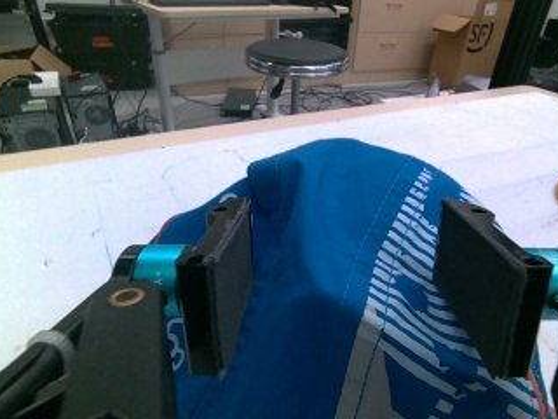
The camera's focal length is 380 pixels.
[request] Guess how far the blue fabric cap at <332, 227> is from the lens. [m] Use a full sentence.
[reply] The blue fabric cap at <332, 227> sits 0.118 m from the camera.
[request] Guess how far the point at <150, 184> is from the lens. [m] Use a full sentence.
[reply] The point at <150, 184> sits 0.306 m from the camera.
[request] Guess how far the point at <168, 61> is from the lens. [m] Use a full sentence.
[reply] The point at <168, 61> sits 1.627 m from the camera.
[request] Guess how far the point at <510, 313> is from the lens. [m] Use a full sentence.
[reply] The point at <510, 313> sits 0.067 m from the camera.
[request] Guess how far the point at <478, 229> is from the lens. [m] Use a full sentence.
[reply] The point at <478, 229> sits 0.078 m from the camera.
